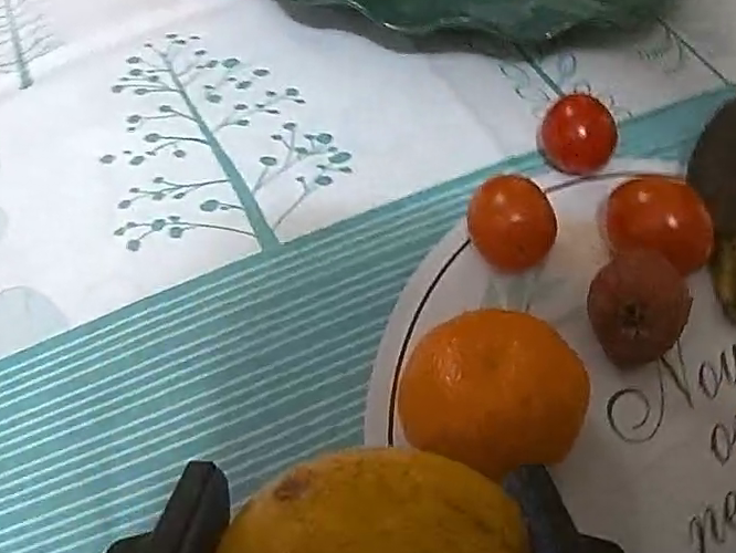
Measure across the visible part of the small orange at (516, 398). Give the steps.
True span: about 4.5 cm
Opposite edges: (410, 355), (582, 425)
Apparent span = sqrt((582 - 410)^2 + (425 - 355)^2) = 186 px
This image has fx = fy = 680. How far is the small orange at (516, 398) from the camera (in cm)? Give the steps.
Distance = focal length * true span / apparent span = 680 * 4.5 / 186 = 16.5 cm
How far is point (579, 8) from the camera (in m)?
0.26
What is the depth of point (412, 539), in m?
0.09
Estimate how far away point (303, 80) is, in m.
0.26
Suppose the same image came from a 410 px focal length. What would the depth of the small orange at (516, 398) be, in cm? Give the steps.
Distance = focal length * true span / apparent span = 410 * 4.5 / 186 = 9.9 cm
